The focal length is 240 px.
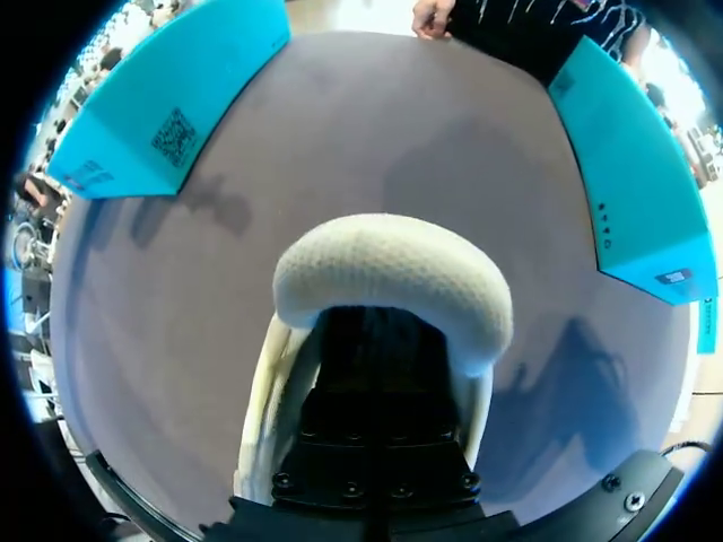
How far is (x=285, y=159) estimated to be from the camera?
162 mm

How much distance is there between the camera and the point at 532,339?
147 mm

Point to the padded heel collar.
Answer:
(390, 281)

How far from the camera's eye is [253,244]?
150mm

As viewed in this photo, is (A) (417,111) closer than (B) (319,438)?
No

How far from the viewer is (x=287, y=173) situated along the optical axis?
0.525ft

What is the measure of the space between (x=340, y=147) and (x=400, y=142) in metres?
0.048

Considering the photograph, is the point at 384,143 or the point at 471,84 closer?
the point at 384,143

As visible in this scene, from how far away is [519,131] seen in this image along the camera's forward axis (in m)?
0.183

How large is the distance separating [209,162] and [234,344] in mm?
166

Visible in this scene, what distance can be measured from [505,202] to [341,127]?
14.9 centimetres

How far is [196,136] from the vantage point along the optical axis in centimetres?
14.5

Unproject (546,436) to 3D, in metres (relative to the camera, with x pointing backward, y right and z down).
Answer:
(-0.133, 0.148, 0.139)

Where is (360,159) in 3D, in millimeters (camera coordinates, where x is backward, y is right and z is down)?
(-164, -12, -89)

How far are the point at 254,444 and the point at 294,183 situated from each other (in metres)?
0.163

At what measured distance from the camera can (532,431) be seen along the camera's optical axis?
0.134m

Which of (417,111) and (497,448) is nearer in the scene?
(497,448)

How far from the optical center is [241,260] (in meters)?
0.147
